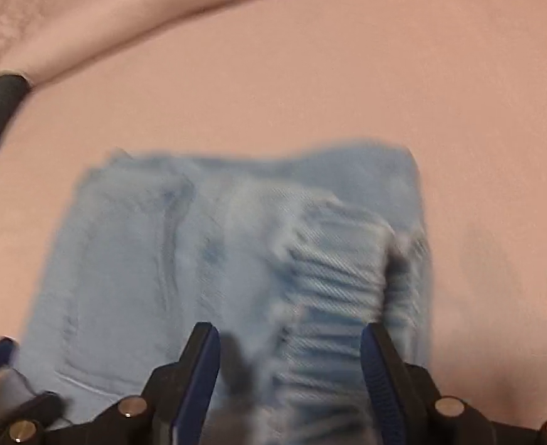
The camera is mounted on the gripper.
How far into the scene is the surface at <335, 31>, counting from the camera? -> 34.5 centimetres
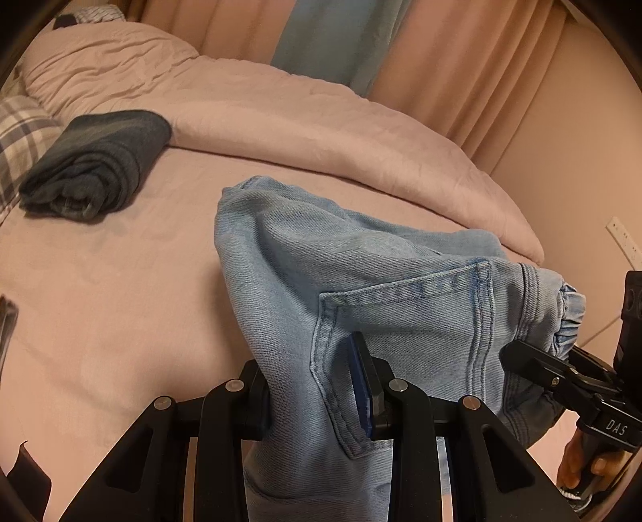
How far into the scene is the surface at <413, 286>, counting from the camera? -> 11.6 centimetres
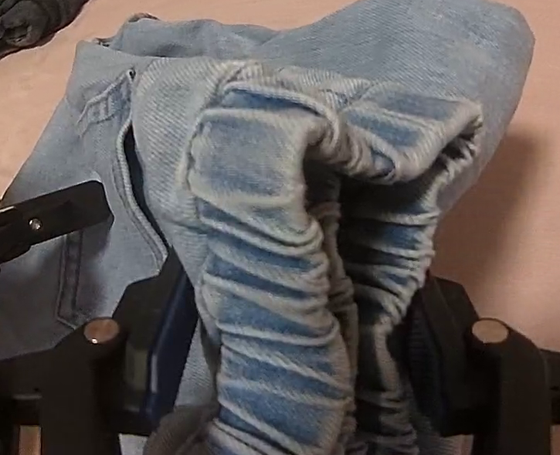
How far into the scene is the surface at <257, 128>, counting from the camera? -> 8.1 centimetres
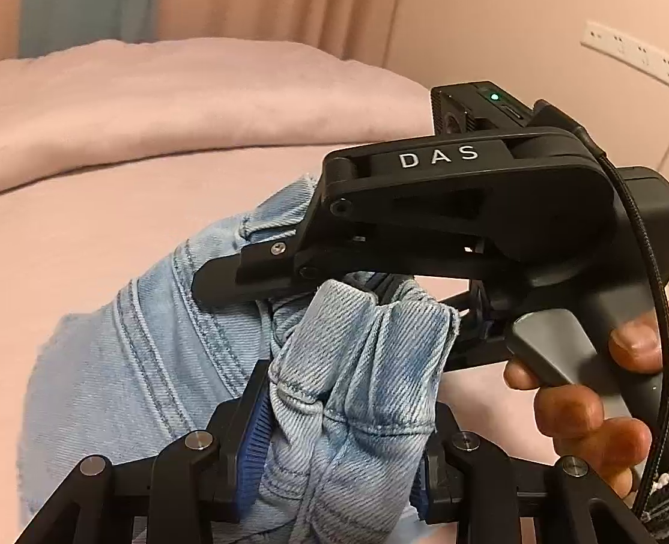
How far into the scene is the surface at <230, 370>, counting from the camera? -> 12.0 centimetres
